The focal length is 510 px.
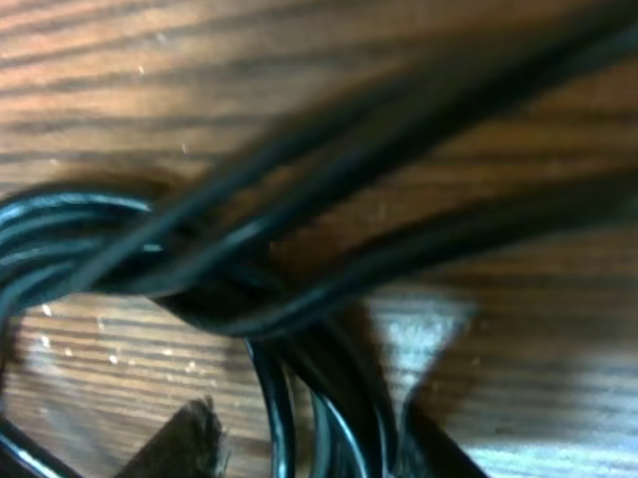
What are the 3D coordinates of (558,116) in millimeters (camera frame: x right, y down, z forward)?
(31, -16, 67)

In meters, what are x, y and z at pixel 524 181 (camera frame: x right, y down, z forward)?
(0.029, -0.008, 0.072)

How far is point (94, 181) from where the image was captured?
9.8cm

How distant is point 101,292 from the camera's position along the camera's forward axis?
0.098 meters

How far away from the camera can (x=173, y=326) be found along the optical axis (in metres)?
0.107

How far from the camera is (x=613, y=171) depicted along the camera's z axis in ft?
0.221

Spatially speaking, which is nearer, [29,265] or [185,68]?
[185,68]

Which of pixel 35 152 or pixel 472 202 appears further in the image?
pixel 35 152

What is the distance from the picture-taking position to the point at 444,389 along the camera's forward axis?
0.298ft

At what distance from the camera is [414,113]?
0.235 ft

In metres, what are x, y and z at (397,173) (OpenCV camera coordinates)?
(0.012, -0.010, 0.077)

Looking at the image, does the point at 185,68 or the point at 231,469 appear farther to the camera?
the point at 231,469

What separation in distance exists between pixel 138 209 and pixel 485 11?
0.064 metres

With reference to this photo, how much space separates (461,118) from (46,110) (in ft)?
0.246

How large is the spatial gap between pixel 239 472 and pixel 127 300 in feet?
0.160

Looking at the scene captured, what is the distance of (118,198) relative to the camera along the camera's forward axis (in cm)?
9.2

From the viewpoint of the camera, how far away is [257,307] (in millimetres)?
88

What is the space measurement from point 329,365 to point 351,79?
0.155 ft

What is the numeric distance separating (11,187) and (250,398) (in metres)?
0.067

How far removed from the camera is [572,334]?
7.8 centimetres

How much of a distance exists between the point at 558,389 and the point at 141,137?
8.3 cm
